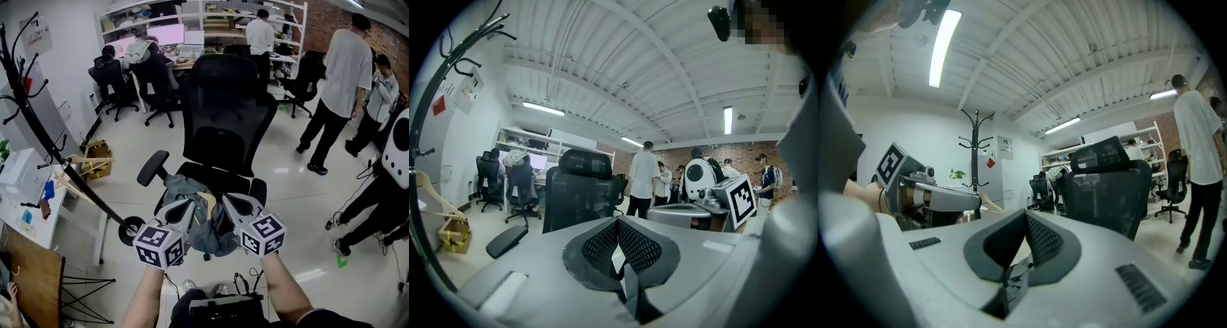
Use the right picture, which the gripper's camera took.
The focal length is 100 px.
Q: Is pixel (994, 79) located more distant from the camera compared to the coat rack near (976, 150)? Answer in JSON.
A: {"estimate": true}
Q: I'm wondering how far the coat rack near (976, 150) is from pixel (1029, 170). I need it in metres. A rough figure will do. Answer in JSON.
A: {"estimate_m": 2.4}
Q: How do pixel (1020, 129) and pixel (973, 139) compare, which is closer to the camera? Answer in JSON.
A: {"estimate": "pixel (973, 139)"}
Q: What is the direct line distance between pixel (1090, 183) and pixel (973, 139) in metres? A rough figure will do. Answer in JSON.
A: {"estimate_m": 0.9}
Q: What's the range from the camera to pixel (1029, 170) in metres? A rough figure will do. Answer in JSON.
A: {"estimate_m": 3.1}
